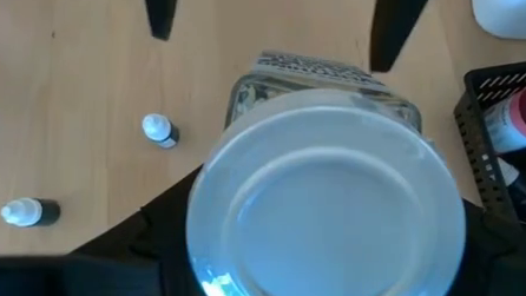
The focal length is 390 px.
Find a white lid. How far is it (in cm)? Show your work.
Location: (327, 212)
Endpoints: (189, 208), (462, 208)
Apparent size = 462 - 189 = 273 px
Real size ≈ 4.0 cm
Distance from the camera = focal length × real size / apparent size = 390 × 4.0 / 273 = 5.7 cm
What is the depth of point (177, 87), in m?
0.31
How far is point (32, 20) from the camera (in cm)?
32.4
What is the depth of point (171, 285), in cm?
6.4
